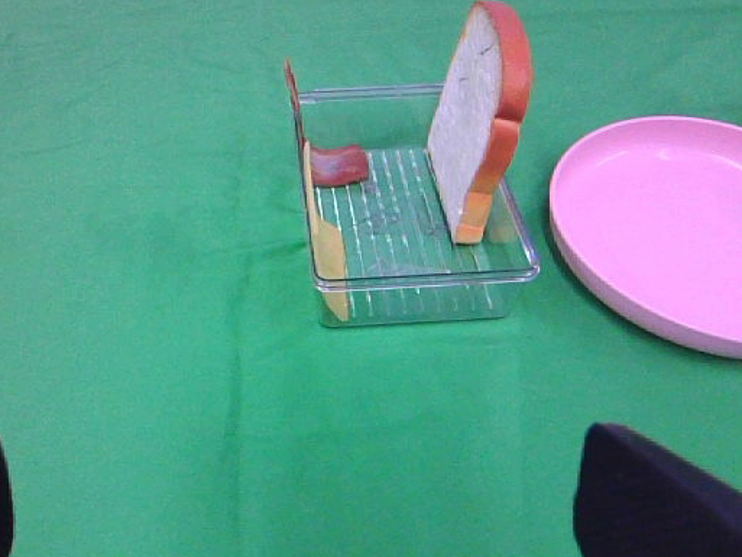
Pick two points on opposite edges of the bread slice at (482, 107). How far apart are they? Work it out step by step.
Actual size ≈ 13.8 cm
Edges: (447, 219), (513, 11)
Size in pixels = √((513 - 447)² + (219 - 11)²) = 218 px
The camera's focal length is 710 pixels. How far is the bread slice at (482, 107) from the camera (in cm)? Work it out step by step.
Distance from the camera = focal length · actual size / size in pixels = 710 · 13.8 / 218 = 44.9 cm
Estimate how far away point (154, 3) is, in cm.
70.0
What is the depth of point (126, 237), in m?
0.496
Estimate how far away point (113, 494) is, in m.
0.375
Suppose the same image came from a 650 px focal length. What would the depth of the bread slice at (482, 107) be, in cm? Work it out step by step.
Distance from the camera = focal length · actual size / size in pixels = 650 · 13.8 / 218 = 41.1 cm
